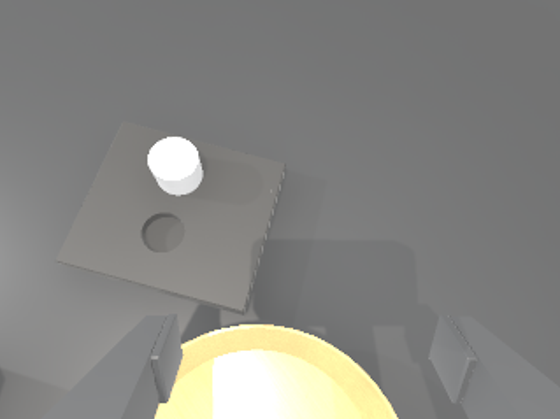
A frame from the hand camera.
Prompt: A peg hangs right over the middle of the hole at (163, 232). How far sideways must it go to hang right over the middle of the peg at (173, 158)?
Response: 2.7 centimetres

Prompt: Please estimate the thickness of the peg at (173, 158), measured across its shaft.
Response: 2.0 centimetres

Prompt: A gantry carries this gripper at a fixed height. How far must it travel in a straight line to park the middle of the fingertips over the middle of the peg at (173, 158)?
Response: 8.5 centimetres

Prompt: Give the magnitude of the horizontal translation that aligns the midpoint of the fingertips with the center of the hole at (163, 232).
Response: 6.8 centimetres

